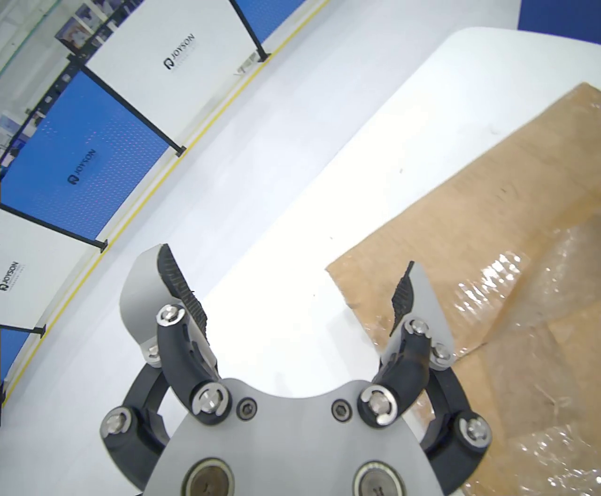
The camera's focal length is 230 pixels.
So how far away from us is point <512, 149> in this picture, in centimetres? About 18.6 centimetres from the camera.
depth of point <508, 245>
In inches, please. Estimated at 6.4 inches.
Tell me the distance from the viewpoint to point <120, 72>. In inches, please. Point <120, 72> sits about 73.1 inches away.
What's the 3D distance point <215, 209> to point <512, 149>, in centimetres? Looks like 179.9 centimetres.
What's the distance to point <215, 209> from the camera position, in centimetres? About 177.6 centimetres.
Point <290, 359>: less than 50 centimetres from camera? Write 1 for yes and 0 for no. 1
